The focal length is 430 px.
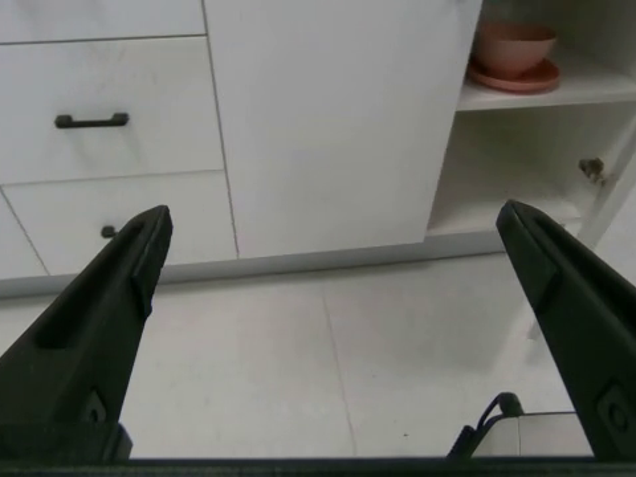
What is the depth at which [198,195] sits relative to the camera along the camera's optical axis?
0.75m

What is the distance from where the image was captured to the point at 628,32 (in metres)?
0.81

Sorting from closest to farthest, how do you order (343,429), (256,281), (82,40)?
1. (82,40)
2. (343,429)
3. (256,281)

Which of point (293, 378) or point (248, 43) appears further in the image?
point (293, 378)

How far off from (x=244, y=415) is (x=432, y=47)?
2.189 ft

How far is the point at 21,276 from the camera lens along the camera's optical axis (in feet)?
2.64

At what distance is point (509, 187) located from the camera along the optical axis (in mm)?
1026

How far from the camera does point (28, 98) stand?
0.61 metres

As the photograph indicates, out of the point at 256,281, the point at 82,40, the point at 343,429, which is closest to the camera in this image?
the point at 82,40

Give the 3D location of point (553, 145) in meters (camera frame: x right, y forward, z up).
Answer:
(0.553, 1.026, 0.219)

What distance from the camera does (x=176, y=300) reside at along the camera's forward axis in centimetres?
90.3

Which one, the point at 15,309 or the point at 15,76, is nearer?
the point at 15,76

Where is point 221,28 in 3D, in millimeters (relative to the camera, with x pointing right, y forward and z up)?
(-131, 586, 286)

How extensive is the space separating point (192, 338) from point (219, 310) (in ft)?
0.26

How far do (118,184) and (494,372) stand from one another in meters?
0.75

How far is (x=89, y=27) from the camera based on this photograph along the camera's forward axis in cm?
56.4

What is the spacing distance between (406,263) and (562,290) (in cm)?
91.3

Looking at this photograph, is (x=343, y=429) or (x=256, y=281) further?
(x=256, y=281)

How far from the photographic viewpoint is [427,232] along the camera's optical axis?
92.1 centimetres

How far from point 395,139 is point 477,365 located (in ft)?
1.47

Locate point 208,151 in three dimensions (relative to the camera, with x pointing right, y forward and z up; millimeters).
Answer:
(-178, 697, 140)

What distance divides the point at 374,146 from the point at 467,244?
1.314 feet

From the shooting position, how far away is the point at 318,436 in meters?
0.71
